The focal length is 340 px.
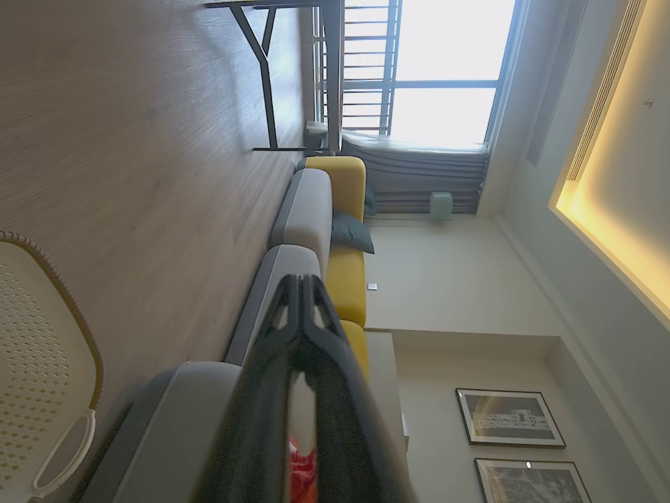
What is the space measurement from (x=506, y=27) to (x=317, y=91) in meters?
1.895

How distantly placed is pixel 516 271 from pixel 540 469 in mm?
1667

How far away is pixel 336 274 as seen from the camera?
2558mm

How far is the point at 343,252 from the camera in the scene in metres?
2.821

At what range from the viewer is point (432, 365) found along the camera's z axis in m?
2.688

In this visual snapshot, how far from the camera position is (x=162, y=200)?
2.921 feet

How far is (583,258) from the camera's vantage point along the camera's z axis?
263.9cm

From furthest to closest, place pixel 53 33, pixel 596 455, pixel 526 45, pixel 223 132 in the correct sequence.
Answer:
1. pixel 526 45
2. pixel 596 455
3. pixel 223 132
4. pixel 53 33

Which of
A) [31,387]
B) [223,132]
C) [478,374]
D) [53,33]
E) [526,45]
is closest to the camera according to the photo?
[31,387]

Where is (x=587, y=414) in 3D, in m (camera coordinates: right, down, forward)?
(1.603, 1.039, 2.260)

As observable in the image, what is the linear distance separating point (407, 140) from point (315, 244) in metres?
2.282

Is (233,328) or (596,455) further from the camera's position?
(596,455)

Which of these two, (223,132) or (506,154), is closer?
(223,132)

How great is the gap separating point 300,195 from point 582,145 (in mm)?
2159

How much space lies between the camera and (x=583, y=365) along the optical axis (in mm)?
2369

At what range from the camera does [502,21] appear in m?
3.216

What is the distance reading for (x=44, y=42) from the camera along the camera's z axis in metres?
0.513

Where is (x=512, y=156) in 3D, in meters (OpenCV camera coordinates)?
(1.846, -0.995, 3.645)

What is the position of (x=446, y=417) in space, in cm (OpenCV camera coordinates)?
(73.8, 110.9, 235.9)

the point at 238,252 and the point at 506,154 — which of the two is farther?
the point at 506,154

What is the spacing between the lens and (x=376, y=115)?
372.8 centimetres

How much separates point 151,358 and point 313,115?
315.7cm

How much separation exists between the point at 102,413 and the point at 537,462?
240.8cm
